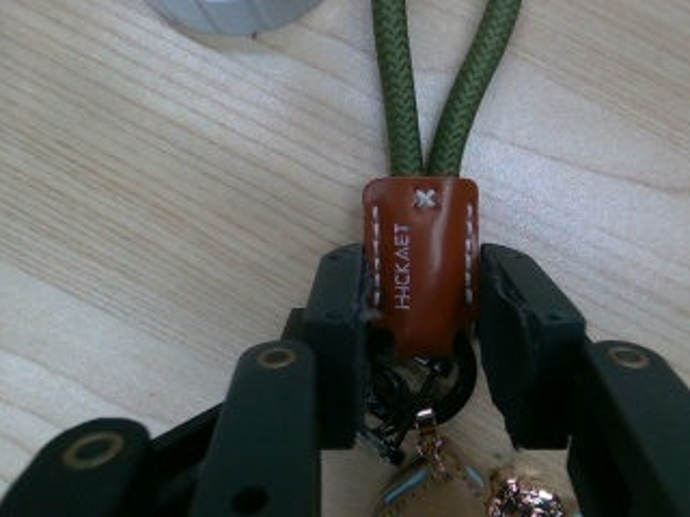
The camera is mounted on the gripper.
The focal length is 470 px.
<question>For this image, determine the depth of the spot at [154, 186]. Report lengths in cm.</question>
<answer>about 11.2 centimetres</answer>
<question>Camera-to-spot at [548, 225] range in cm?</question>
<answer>about 10.8 centimetres</answer>
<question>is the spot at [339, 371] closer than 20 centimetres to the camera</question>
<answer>yes</answer>
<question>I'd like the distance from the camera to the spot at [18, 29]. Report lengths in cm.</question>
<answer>about 11.0 centimetres</answer>
